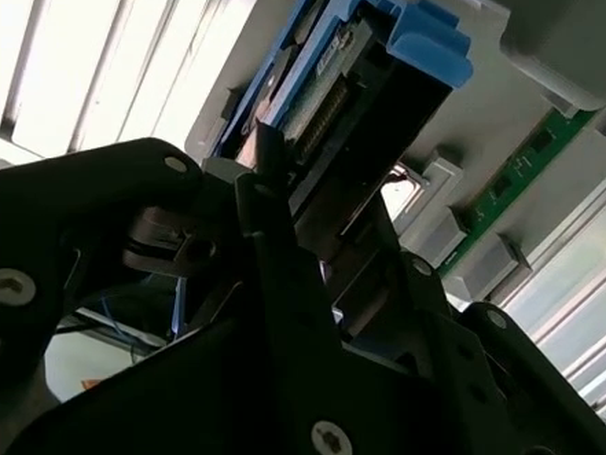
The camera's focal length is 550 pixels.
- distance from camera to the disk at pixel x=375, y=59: 0.13m
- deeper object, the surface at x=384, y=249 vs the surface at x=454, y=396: the surface at x=384, y=249
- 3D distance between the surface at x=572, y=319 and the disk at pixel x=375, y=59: 0.30m
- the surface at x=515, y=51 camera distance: 0.14m
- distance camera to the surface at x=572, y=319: 0.36m
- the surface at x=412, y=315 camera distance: 0.11m
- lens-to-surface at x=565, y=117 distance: 0.27m
